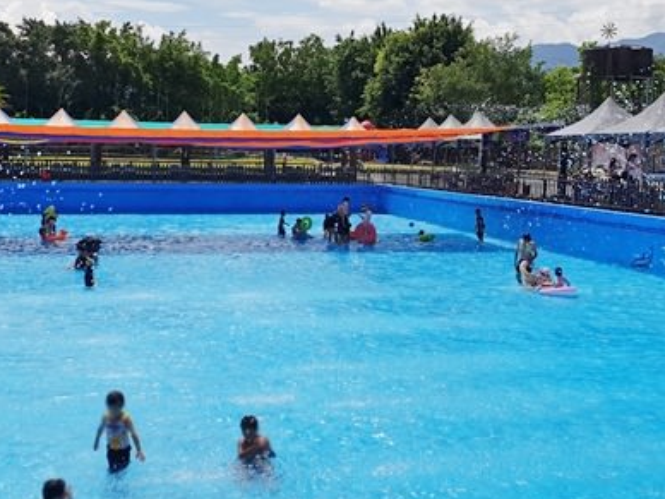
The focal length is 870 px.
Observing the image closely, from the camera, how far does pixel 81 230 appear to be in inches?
1109

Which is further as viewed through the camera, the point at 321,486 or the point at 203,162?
the point at 203,162

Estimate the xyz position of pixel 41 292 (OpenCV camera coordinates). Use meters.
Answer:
(-5.83, 0.85, 17.39)

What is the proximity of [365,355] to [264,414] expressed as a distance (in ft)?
10.2

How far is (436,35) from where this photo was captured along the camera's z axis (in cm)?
5992

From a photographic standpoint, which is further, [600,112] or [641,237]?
[600,112]

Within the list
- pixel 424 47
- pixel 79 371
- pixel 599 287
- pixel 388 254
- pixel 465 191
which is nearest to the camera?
pixel 79 371

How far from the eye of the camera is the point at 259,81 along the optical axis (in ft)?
224

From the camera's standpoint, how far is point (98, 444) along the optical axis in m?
8.68

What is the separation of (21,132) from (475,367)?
21336 mm

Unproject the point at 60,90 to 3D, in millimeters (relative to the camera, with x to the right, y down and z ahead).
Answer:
(-19342, -11338, 60767)

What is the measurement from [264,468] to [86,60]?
57.1 m

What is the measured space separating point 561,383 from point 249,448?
16.8ft

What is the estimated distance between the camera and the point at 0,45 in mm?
60712

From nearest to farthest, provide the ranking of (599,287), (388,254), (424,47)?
1. (599,287)
2. (388,254)
3. (424,47)

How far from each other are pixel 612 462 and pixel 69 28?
59078 millimetres

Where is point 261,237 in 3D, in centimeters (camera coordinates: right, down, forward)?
(-221, -38, 2697)

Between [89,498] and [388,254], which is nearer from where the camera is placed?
[89,498]

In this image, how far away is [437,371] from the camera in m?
12.3

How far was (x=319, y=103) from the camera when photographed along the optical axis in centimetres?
6965

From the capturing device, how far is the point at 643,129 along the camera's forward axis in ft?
80.5

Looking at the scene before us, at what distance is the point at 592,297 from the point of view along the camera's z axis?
18.1 m

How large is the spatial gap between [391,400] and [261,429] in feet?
6.24
